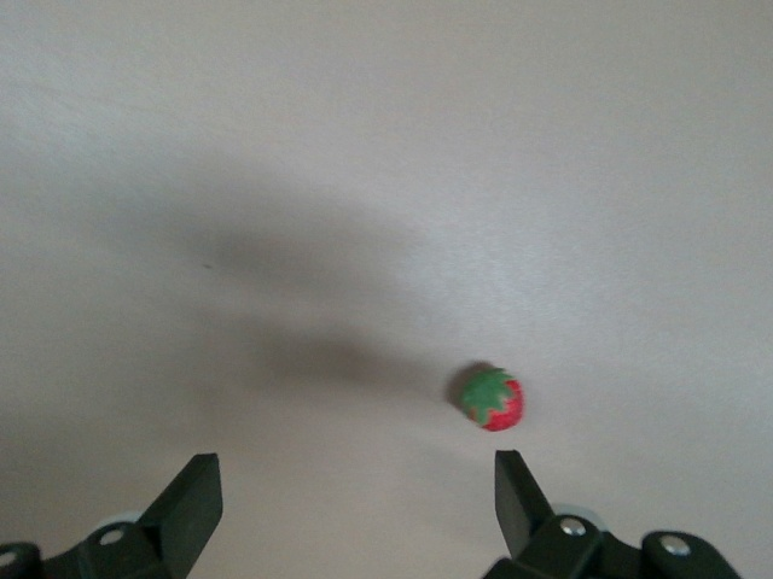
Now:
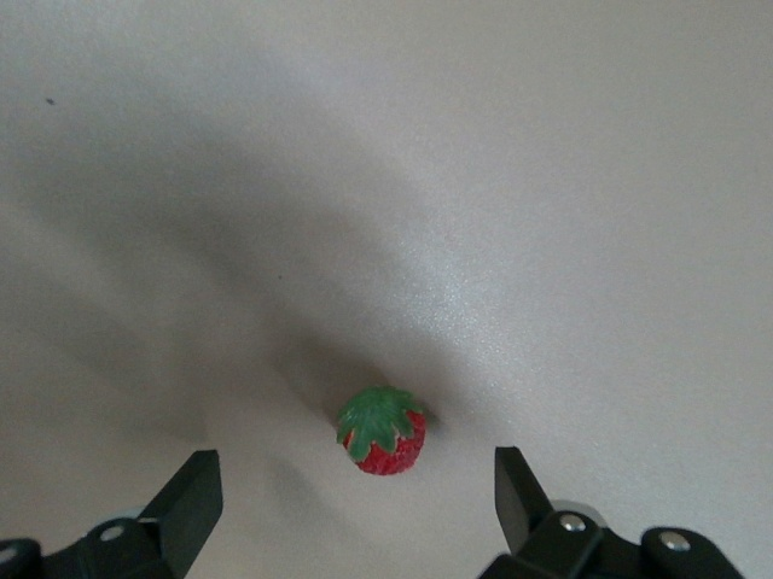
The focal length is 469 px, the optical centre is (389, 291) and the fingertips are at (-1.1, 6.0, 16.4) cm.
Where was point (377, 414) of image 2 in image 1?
[485, 390]
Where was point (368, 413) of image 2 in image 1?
[480, 391]
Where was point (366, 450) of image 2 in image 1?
[486, 416]
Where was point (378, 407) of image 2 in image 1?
[485, 385]
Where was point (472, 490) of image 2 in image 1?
[571, 422]
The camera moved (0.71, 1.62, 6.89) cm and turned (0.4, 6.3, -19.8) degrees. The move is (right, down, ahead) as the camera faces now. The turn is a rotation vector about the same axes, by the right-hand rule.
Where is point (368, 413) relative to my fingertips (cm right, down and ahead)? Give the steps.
Match in image 1: (480, 391)
Lens distortion: small
With the camera's turn undone = (480, 391) rotated by (-0.4, -6.3, 19.8) degrees = (389, 409)
Shift in x = 389 - 368 = 21 px
Pixels from centre = 389 - 389 = 0 px
Depth = (focal length * move right - pixels from centre * move ahead) / shift = (469 * 0.71 - 0 * 6.89) / 21 = (332.99 - 0) / 21 = 332.99 / 21 = 15.9 cm
Right of the camera = (x - centre x) * depth / focal length = (368 - 389) * 15.9 / 469 = -0.7 cm
Down from the camera = (y - centre y) * depth / focal length = (413 - 291) * 15.9 / 469 = 4.1 cm
Offset = (right, down, depth) - fingertips = (-0.7, 4.1, 15.9) - (-1.1, 6.0, 16.4) = (0.4, -1.9, -0.5) cm
Would closing now pinch that exact spot? no
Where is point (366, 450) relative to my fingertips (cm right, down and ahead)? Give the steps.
Match in image 1: (486, 416)
Lens distortion: small
With the camera's turn undone = (486, 416) rotated by (-0.4, -6.3, 19.8) degrees = (387, 435)
Shift in x = 387 - 366 = 21 px
Pixels from centre = 387 - 389 = -2 px
Depth = (focal length * move right - pixels from centre * move ahead) / shift = (469 * 0.71 - (-2) * 6.89) / 21 = (332.99 - (-13.78)) / 21 = 346.77 / 21 = 16.5 cm
Right of the camera = (x - centre x) * depth / focal length = (366 - 389) * 16.5 / 469 = -0.8 cm
Down from the camera = (y - centre y) * depth / focal length = (450 - 291) * 16.5 / 469 = 5.6 cm
Offset = (right, down, depth) - fingertips = (-0.8, 5.6, 16.5) - (-1.1, 6.0, 16.4) = (0.3, -0.4, 0.1) cm
Would closing now pinch that exact spot? yes
